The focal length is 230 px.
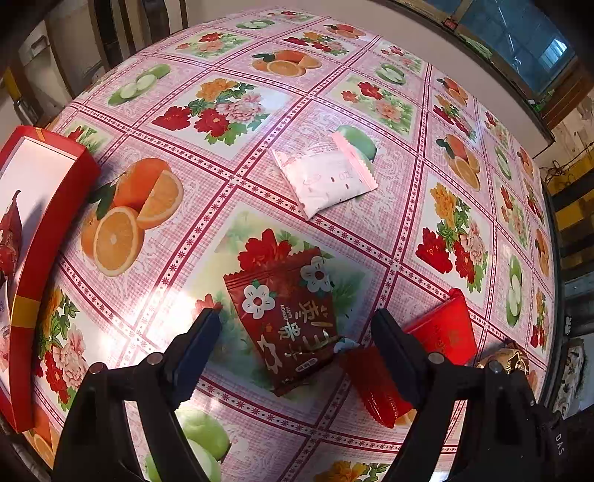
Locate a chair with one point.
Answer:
(111,29)

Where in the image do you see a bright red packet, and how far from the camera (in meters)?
(441,329), 0.123 meters

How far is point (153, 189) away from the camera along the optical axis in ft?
0.438

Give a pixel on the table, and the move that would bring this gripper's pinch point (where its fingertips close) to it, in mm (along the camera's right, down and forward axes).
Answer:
(230, 74), offset (-70, -222, 54)

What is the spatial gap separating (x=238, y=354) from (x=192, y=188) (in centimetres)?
11.0

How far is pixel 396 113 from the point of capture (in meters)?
0.208

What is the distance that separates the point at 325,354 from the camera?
0.367 ft

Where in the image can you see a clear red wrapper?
(375, 386)

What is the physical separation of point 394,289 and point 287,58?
0.285 m

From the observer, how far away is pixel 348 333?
5.04 inches

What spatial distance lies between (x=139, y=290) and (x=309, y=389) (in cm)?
11.7

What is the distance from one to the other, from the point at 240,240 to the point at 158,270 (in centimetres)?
5.5

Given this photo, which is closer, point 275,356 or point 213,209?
point 275,356

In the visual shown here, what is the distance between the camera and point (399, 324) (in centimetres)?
13.5

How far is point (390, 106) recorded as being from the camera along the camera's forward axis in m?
0.211

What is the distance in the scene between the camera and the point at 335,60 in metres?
0.230

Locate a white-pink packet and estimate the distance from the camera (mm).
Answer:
[327, 178], 139 mm

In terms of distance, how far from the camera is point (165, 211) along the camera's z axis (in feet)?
0.429

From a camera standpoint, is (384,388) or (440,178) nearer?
(384,388)

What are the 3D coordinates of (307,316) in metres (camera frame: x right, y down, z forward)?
(0.006, 0.035, 0.116)

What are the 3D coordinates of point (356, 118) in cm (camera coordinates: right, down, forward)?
(5.8, -12.6, 18.9)

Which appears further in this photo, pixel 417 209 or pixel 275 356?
pixel 417 209
